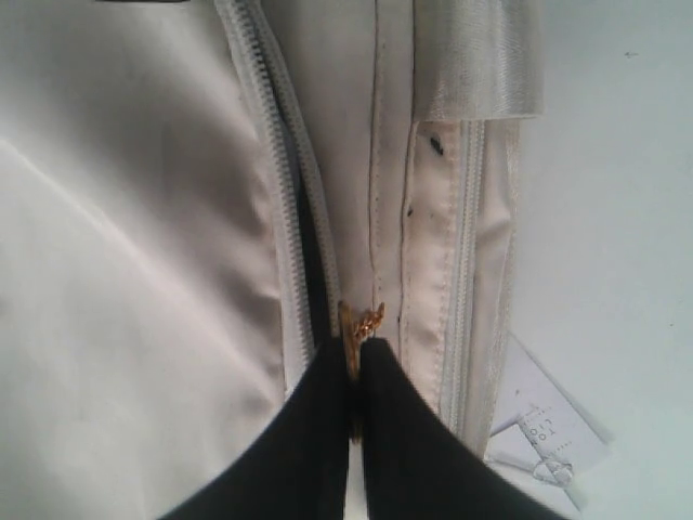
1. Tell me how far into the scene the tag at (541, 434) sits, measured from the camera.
30.8 cm
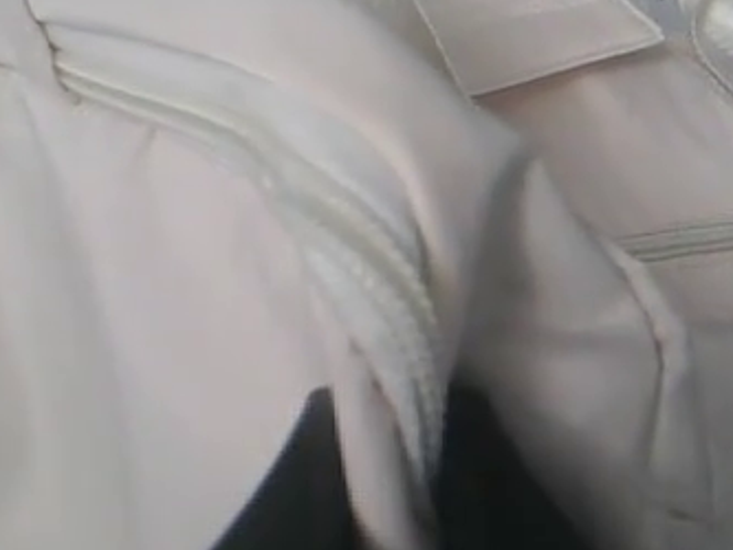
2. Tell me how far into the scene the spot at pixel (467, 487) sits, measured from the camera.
9.4 cm
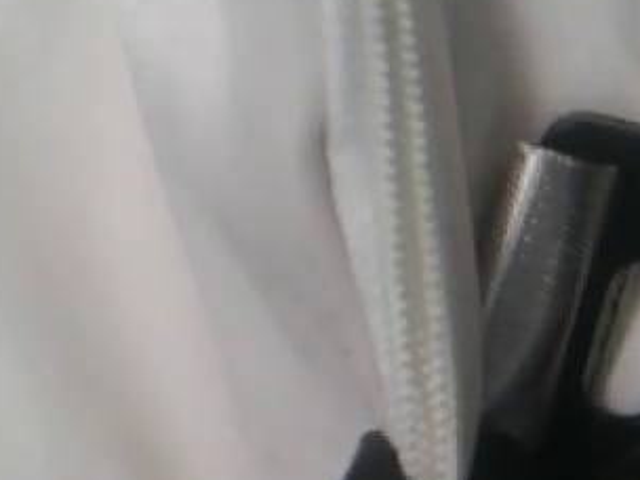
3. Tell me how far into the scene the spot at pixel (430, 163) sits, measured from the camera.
10.4 cm
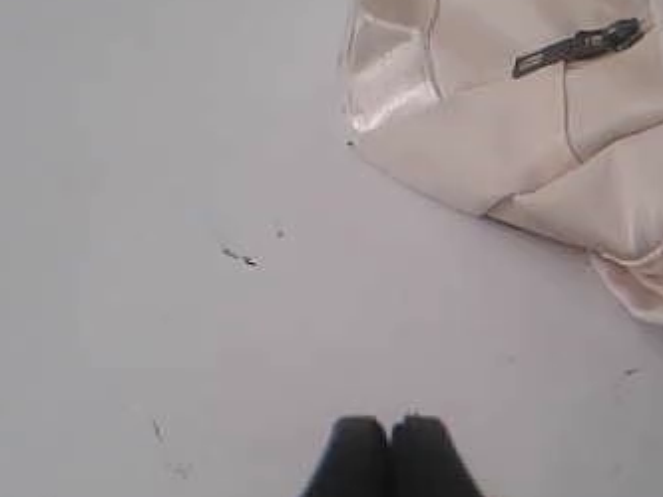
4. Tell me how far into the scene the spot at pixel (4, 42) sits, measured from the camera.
41.8 cm
